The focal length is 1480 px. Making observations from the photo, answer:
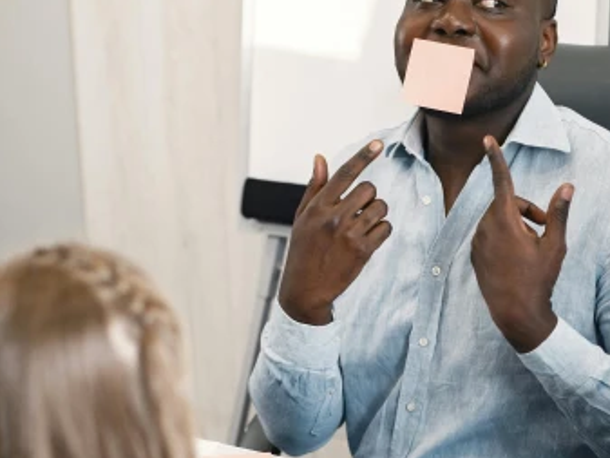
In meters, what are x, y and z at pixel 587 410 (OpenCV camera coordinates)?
(0.33, 0.21, 1.72)

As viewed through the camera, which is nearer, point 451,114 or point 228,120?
point 451,114

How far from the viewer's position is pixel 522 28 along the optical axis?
6.24ft

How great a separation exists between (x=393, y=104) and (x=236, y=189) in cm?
57

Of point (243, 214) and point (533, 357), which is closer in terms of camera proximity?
point (533, 357)

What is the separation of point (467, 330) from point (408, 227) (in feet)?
0.61

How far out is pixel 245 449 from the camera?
6.41ft

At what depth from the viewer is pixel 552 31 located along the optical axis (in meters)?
1.98

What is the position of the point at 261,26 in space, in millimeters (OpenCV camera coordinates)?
(-81, -384, 2853)

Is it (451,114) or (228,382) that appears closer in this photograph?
(451,114)

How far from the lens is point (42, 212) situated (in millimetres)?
3517

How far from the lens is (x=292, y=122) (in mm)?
2807

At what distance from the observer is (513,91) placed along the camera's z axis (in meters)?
1.91

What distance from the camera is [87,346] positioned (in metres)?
0.99

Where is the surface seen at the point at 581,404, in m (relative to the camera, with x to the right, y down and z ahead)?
(0.33, 0.21, 1.72)

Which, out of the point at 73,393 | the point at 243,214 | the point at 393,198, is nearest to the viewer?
the point at 73,393

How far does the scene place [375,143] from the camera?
5.79 feet

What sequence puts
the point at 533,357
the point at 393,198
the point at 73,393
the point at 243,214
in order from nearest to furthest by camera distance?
1. the point at 73,393
2. the point at 533,357
3. the point at 393,198
4. the point at 243,214

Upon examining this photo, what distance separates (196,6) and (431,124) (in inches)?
50.2

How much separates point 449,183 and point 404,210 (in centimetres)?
7

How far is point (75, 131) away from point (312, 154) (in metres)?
0.84

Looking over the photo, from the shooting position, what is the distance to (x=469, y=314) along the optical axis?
1.90 meters

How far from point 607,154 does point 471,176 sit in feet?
0.60
